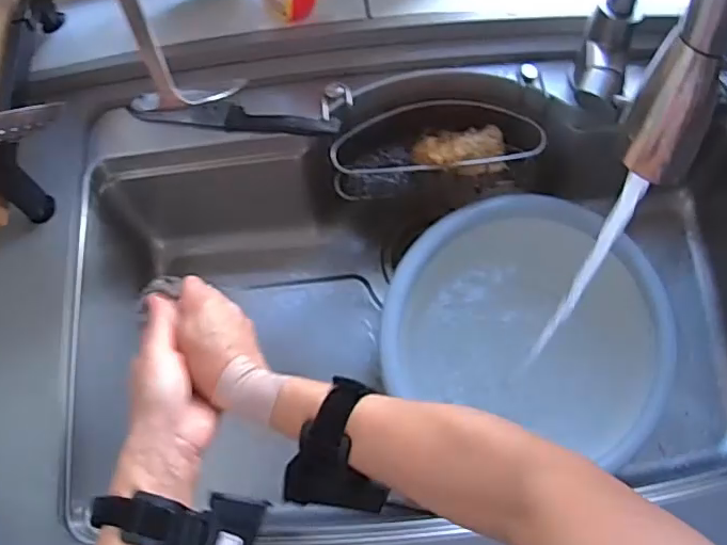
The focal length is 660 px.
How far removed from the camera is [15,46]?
1.839ft

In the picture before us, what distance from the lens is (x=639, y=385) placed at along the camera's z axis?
0.64 meters

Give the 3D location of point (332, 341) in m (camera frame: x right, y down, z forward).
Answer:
(-0.037, 0.082, 0.787)

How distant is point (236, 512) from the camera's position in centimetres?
40.4

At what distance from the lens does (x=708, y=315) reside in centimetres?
77.0

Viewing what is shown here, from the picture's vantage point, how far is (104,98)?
2.156ft

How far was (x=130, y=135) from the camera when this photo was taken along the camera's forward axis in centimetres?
67.0

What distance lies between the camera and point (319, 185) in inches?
29.27

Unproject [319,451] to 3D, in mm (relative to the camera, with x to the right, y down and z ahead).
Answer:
(-27, 118, 421)

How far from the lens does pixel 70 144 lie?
0.63 m

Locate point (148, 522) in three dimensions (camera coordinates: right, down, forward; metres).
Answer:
(-0.130, 0.158, 0.374)

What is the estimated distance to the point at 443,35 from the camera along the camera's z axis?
0.65 meters
